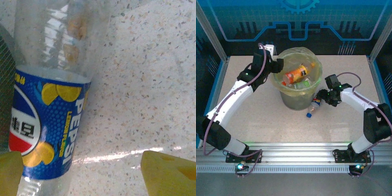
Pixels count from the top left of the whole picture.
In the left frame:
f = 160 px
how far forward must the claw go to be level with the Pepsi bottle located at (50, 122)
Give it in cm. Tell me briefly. The axial distance from the jaws to the Pepsi bottle located at (50, 122) is 2.0 cm.
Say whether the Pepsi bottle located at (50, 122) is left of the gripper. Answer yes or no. yes
